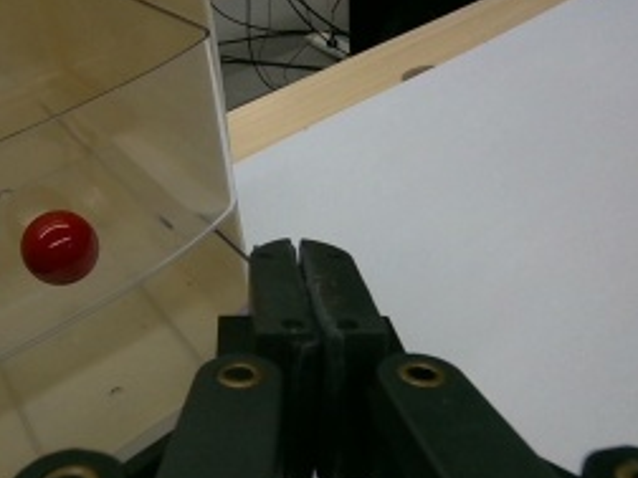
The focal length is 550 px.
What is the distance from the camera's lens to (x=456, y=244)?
32.2cm

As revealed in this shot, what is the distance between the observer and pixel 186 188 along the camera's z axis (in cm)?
19.0

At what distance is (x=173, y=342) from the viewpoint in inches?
9.87

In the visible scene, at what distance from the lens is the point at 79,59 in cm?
24.4

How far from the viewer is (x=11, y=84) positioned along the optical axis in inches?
10.21

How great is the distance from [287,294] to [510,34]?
506 millimetres

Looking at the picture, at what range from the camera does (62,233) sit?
0.120 metres

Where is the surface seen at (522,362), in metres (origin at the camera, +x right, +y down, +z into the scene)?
(0.092, 0.057, 0.263)

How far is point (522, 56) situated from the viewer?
19.25 inches

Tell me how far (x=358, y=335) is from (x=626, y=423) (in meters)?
0.210

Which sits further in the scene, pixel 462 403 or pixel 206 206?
pixel 206 206

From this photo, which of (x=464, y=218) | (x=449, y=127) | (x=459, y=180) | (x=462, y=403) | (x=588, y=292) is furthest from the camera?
(x=449, y=127)

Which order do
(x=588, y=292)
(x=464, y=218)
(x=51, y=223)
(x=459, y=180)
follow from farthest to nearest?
(x=459, y=180)
(x=464, y=218)
(x=588, y=292)
(x=51, y=223)

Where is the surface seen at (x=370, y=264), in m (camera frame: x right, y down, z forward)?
(0.028, 0.014, 0.311)

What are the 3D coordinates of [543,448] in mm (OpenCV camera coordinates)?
(90, 85, 232)

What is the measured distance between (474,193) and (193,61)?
0.804ft

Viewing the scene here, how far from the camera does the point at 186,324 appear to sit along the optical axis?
25.8 centimetres

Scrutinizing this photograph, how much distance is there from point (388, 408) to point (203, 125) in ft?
0.397

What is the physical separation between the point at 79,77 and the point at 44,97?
0.074ft

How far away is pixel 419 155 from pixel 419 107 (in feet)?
0.212

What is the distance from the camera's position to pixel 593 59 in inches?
18.88

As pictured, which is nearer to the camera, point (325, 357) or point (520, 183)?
point (325, 357)

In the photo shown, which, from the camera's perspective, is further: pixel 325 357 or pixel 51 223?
pixel 51 223
